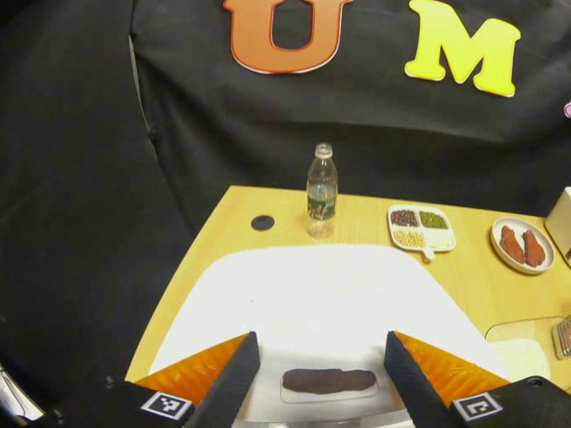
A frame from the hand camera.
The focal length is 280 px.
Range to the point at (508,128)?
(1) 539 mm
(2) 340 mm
(1) 539 mm
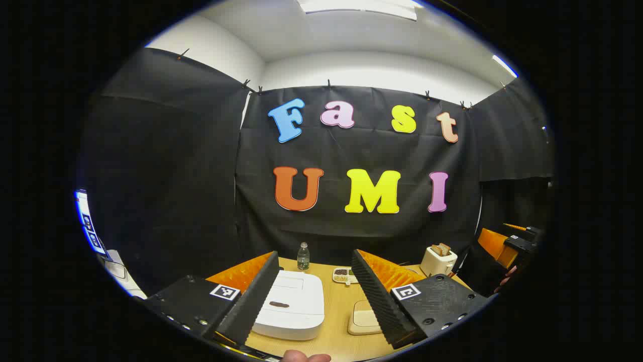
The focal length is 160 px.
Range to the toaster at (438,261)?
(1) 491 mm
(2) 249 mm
(1) 491 mm
